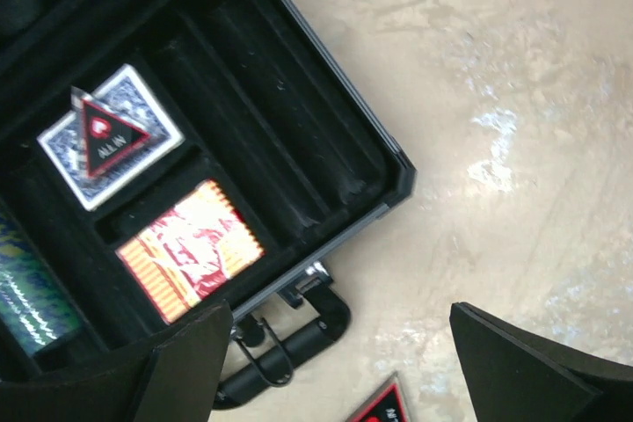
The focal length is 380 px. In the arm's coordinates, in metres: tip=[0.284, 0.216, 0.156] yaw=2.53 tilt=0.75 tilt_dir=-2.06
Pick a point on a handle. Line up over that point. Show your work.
Handle: pixel (323, 331)
Where the gripper would land: (363, 264)
Gap right in the image ≈ -0.028 m
Gap up in the image ≈ -0.045 m
Image right, in the arm's axes = (cos(yaw), sin(yaw)) = (cos(2.53), sin(2.53)) = (-0.819, 0.574)
Image up, in the arm's axes = (-sin(yaw), cos(yaw)) = (-0.574, -0.819)
Move = gap right × image right + gap up × image up = -0.028 × (-0.819, 0.574) + (-0.045) × (-0.574, -0.819) = (0.049, 0.021) m
Goal = tip + move = (0.284, 0.216) + (0.049, 0.021) = (0.333, 0.237) m
Length of the move = √(0.049² + 0.021²) = 0.053 m
Already lined up (within 0.02 m)? 0.053 ≥ 0.02, so no
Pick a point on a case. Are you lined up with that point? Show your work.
Case: pixel (289, 141)
Where the gripper would land: (363, 264)
Gap right in the image ≈ -0.052 m
Gap up in the image ≈ 0.092 m
Image right, in the arm's axes = (cos(yaw), sin(yaw)) = (cos(2.53), sin(2.53)) = (-0.819, 0.574)
Image up, in the arm's axes = (-sin(yaw), cos(yaw)) = (-0.574, -0.819)
Move = gap right × image right + gap up × image up = -0.052 × (-0.819, 0.574) + 0.092 × (-0.574, -0.819) = (-0.010, -0.105) m
Goal = tip + move = (0.284, 0.216) + (-0.010, -0.105) = (0.274, 0.111) m
Length of the move = √((-0.010)² + (-0.105)²) = 0.105 m
Lined up (within 0.02 m)? 0.105 ≥ 0.02, so no
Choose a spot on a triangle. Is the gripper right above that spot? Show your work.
Triangle: pixel (111, 136)
Where the gripper would land: (363, 264)
Gap right in the image ≈ -0.174 m
Gap up in the image ≈ 0.094 m
Image right, in the arm's axes = (cos(yaw), sin(yaw)) = (cos(2.53), sin(2.53)) = (-0.819, 0.574)
Image up, in the arm's axes = (-sin(yaw), cos(yaw)) = (-0.574, -0.819)
Move = gap right × image right + gap up × image up = -0.174 × (-0.819, 0.574) + 0.094 × (-0.574, -0.819) = (0.089, -0.177) m
Goal = tip + move = (0.284, 0.216) + (0.089, -0.177) = (0.373, 0.039) m
Length of the move = √(0.089² + (-0.177)²) = 0.198 m
Lined up (within 0.02 m)? 0.198 ≥ 0.02, so no
